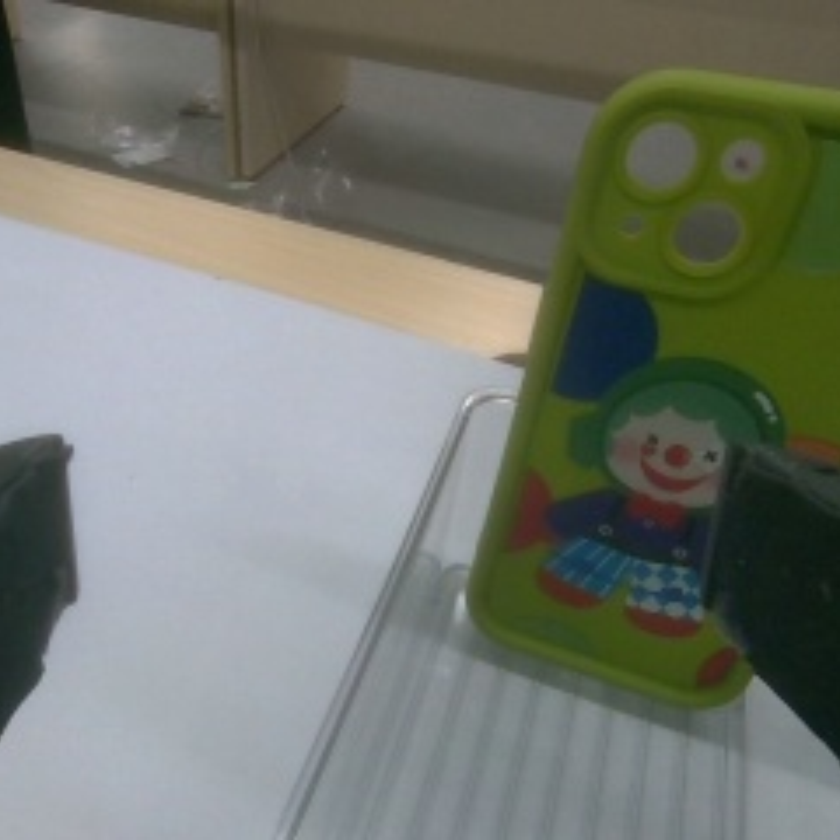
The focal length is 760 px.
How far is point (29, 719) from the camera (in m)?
0.21
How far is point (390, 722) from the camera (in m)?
0.21
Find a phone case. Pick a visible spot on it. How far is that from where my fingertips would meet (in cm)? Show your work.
Where the fingertips would meet: at (378, 465), depth ≈ 11.2 cm
Phone case: at (789, 218), depth ≈ 14.7 cm
Ahead = object depth - fingertip depth = 14.7 - 11.2 = 3.5 cm
Right of the fingertips ≈ 8.3 cm
Down from the fingertips ≈ -4.6 cm
Distance = √(ahead² + right² + down²) = √(3.5² + 8.3² + (-4.6)²) = 10.1 cm
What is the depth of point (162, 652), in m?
0.23
